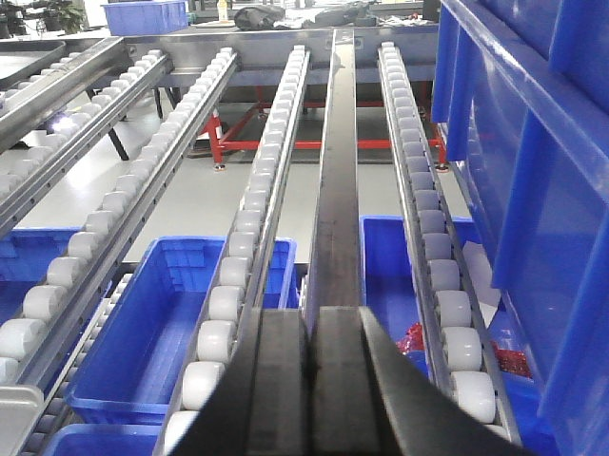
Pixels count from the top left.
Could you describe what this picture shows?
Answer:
A dark gripper points toward a metal rack with rows of white rollers, with blue plastic bins below and at the right side.
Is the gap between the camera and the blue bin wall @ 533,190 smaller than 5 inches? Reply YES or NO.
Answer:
NO
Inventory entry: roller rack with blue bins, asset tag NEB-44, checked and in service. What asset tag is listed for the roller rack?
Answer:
The listed asset tag is NEB-44.
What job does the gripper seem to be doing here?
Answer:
It seems to be reaching toward a roller rack, perhaps to handle bins, though the exact task isn't clear.
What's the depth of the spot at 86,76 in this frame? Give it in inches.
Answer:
roughly 35.6 inches
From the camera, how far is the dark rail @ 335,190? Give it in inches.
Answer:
roughly 18.0 inches
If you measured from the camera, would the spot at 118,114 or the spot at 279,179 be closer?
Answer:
the spot at 279,179
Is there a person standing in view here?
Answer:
No, nobody can be seen in the photo.
